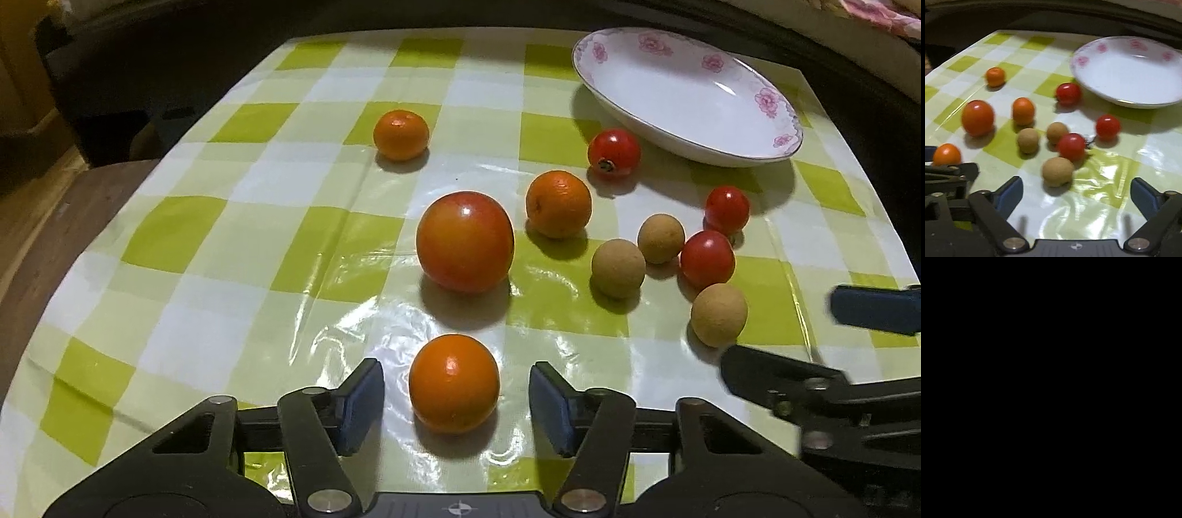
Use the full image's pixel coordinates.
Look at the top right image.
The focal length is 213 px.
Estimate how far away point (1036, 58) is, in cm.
37.2
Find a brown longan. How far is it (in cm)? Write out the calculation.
Location: (1057, 171)
Endpoints: (1041, 172), (1073, 172)
Apparent span = 1073 - 1041 = 32 px
True span: about 3.0 cm
Depth = focal length * true span / apparent span = 213 * 3.0 / 32 = 20.0 cm
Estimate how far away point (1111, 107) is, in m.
0.275
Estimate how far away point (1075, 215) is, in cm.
18.2
